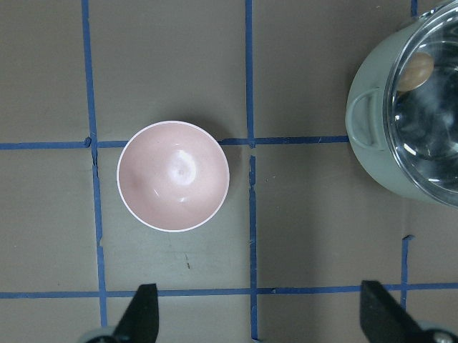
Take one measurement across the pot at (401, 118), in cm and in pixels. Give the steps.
Actual size ≈ 20.6 cm
Edges: (401, 29), (401, 195)
Size in pixels = 195 - 29 = 166 px
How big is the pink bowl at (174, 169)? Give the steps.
Actual size ≈ 14.8 cm
Edges: (133, 136), (212, 216)
Size in pixels = sqrt((212 - 133)^2 + (216 - 136)^2) = 112 px
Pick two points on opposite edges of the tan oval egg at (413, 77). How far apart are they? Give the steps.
Actual size ≈ 5.3 cm
Edges: (406, 91), (427, 54)
Size in pixels = sqrt((427 - 406)^2 + (91 - 54)^2) = 43 px
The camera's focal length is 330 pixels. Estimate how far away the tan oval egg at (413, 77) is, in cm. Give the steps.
Depth = focal length * actual size / size in pixels = 330 * 5.3 / 43 = 40.7 cm
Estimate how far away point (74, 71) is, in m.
0.49
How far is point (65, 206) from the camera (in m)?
0.51
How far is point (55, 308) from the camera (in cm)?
53.0
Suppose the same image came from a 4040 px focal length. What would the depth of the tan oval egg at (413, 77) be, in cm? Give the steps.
Depth = focal length * actual size / size in pixels = 4040 * 5.3 / 43 = 498.0 cm
